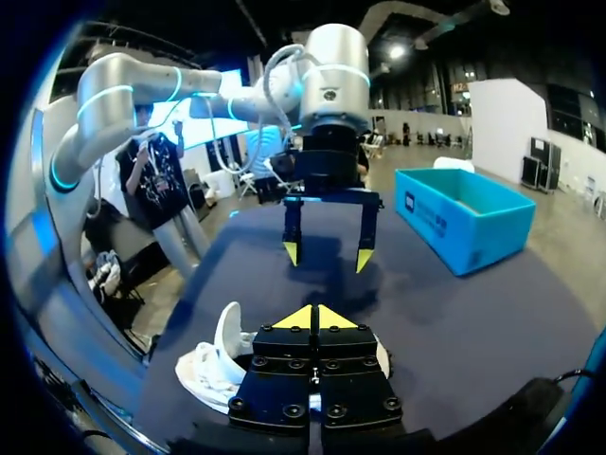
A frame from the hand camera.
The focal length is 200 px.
Of the two, the surface at 208,216 and the surface at 464,317, the one nearest the camera is the surface at 464,317.
Between the surface at 289,245 and the surface at 410,80, the greater distance from the camera belongs to the surface at 410,80.
In this photo, of the surface at 375,312 and the surface at 439,125, the more distant one is the surface at 439,125.
